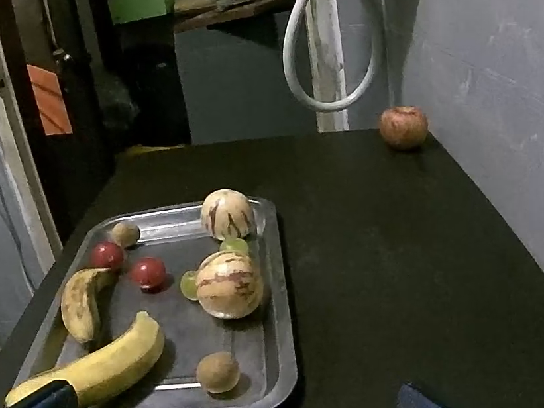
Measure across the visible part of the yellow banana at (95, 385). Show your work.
True size ~ 3.6 cm
Edges: (78, 358), (106, 403)
Size in the image = sqrt((106 - 78)**2 + (403 - 358)**2) = 53 px
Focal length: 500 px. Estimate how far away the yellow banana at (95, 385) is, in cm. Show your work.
Distance = focal length * true size / size in the image = 500 * 3.6 / 53 = 34.0 cm
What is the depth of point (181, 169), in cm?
68.8
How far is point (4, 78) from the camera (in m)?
0.991
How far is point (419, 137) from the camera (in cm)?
61.5
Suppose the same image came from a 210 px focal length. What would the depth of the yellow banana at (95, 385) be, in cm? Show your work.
Distance = focal length * true size / size in the image = 210 * 3.6 / 53 = 14.3 cm
